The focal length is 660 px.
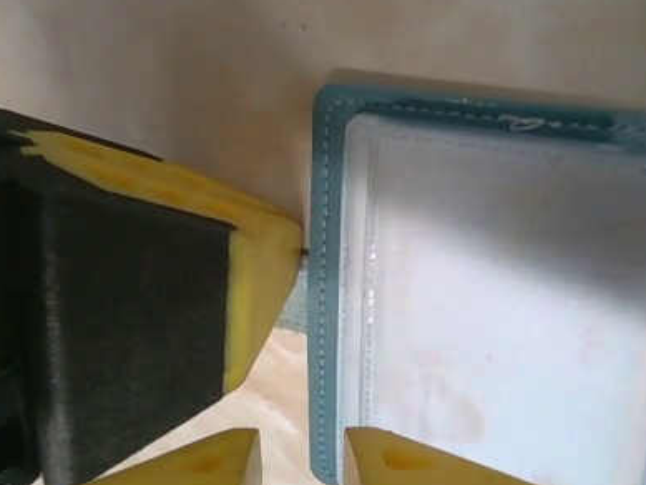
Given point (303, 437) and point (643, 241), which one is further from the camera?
point (303, 437)

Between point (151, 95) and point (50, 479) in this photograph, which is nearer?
point (50, 479)

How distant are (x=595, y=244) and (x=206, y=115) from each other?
3.66 inches

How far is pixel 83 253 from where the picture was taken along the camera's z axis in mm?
102

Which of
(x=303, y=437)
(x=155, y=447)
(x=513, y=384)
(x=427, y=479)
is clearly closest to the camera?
(x=427, y=479)

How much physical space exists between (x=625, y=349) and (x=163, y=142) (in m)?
0.116

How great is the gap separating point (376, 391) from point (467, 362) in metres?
0.025

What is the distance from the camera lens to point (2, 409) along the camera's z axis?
11.2 cm

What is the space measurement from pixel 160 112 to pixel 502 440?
11.1 cm

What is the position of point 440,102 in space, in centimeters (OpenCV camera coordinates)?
(2.2, -2.7, 12.5)

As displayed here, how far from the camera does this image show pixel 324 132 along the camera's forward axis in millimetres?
138

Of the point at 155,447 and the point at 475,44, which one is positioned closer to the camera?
the point at 475,44

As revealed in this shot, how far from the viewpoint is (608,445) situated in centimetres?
12.4

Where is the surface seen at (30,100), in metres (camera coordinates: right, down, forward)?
(-0.087, -0.042, 0.188)

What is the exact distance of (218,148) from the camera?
0.524ft

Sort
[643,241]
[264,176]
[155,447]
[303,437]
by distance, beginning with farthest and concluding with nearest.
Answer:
[155,447] → [303,437] → [264,176] → [643,241]

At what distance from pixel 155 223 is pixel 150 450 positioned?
0.127 m

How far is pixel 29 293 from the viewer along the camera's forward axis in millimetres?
104

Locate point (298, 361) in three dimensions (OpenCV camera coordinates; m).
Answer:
(-0.007, 0.030, 0.170)

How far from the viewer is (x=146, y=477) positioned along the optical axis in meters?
0.075

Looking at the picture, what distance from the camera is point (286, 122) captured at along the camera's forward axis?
0.482 ft

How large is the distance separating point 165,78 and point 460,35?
2.98 inches

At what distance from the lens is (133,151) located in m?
0.146
